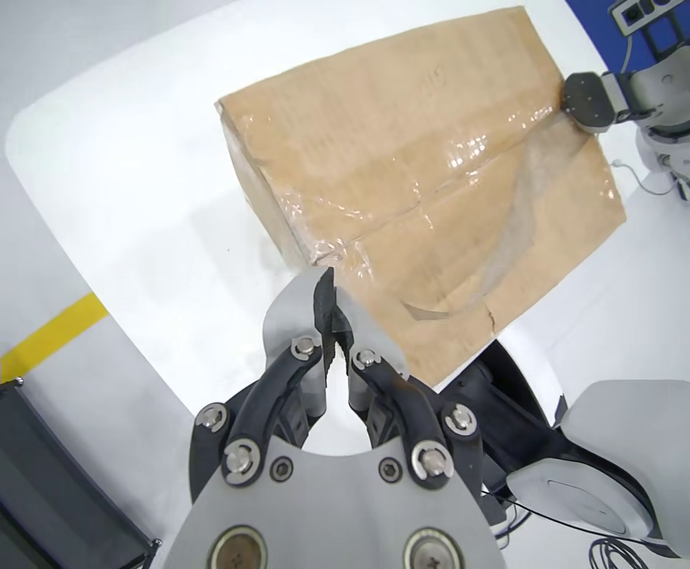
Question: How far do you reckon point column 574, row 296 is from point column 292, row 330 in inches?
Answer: Best guess: 73.7in.

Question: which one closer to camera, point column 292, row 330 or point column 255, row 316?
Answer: Point column 292, row 330 is nearer.

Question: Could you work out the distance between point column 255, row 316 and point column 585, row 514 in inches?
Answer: roughly 25.7in

